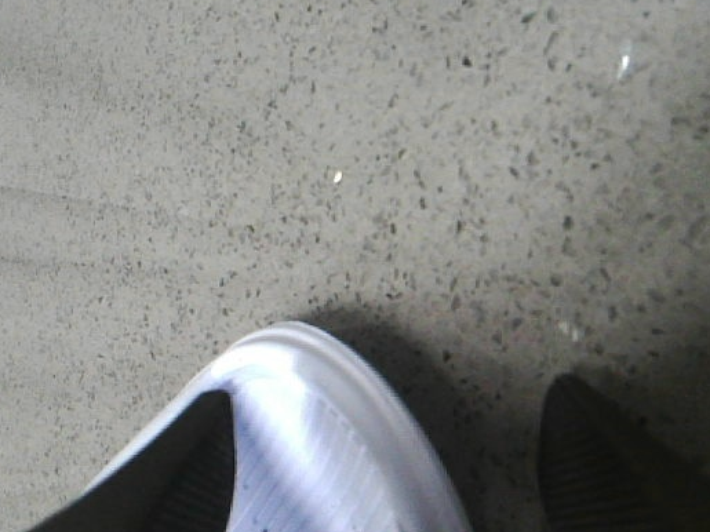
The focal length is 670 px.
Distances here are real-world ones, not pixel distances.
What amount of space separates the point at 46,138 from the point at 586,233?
0.960 ft

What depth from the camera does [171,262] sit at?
0.795 ft

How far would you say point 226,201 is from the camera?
8.70 inches

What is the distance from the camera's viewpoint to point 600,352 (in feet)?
0.411

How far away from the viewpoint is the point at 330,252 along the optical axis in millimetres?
183

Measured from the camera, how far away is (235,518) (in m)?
0.108

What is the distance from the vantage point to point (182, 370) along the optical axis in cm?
23.0

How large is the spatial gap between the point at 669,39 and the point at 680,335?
2.14 inches

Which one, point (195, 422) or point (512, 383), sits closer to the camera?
point (195, 422)

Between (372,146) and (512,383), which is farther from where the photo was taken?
(372,146)

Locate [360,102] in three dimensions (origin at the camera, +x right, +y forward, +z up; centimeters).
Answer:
(0.1, 18.0, 4.4)

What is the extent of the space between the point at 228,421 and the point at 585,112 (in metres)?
0.089

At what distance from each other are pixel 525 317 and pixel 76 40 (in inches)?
10.88

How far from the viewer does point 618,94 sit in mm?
128

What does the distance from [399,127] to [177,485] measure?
0.109 meters

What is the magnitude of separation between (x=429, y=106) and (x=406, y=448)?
0.081 meters

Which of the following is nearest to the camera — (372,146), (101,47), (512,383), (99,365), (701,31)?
(701,31)

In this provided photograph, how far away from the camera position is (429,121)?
0.531 feet

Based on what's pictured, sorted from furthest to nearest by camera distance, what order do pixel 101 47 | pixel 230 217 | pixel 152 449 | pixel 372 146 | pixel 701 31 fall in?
1. pixel 101 47
2. pixel 230 217
3. pixel 372 146
4. pixel 701 31
5. pixel 152 449

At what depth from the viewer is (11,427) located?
33.1 centimetres

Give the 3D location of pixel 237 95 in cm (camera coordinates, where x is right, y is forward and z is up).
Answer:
(-3.8, 22.3, 5.6)

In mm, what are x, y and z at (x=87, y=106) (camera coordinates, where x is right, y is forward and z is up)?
(-119, 308, 71)

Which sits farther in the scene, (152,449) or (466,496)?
(466,496)
